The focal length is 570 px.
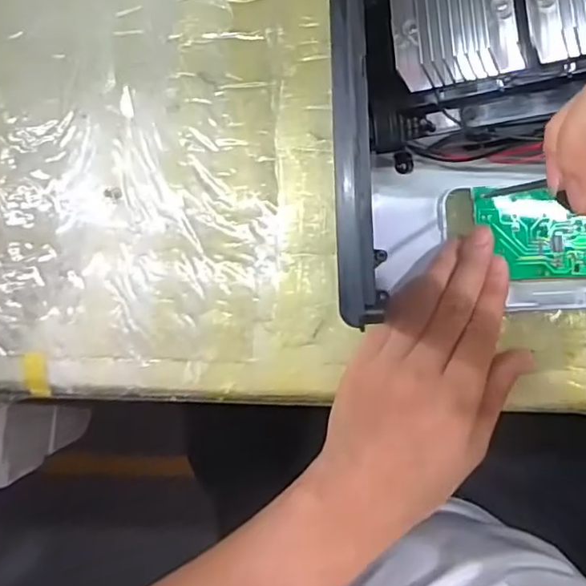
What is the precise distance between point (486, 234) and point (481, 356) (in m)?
0.070

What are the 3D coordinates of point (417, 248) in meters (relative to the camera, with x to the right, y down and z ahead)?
(0.079, -0.028, 0.353)

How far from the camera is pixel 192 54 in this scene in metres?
0.369

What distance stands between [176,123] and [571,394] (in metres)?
0.303

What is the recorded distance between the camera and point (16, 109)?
1.265ft

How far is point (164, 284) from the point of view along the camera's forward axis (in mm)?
374

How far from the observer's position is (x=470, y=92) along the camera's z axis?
0.290m

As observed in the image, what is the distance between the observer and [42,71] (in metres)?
0.381

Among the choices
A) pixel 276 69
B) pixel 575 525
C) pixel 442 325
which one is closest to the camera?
pixel 442 325

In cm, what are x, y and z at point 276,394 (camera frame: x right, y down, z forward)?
(-0.8, 5.9, 37.6)

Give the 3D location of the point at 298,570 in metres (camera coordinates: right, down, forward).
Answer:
(0.006, 0.142, 0.338)

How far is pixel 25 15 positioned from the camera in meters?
0.383

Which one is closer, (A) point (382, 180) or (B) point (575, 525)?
(A) point (382, 180)

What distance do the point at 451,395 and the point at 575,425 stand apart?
353 millimetres

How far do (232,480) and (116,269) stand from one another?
0.928ft

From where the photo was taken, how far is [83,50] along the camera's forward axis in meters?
0.379

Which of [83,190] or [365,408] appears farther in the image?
[83,190]

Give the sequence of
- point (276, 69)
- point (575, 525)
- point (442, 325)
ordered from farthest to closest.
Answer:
1. point (575, 525)
2. point (276, 69)
3. point (442, 325)

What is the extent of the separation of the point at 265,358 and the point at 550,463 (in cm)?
37.6

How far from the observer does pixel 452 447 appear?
31.0 cm

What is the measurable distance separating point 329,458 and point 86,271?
0.611 ft

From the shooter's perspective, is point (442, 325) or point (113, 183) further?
point (113, 183)

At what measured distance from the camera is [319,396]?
37.3cm
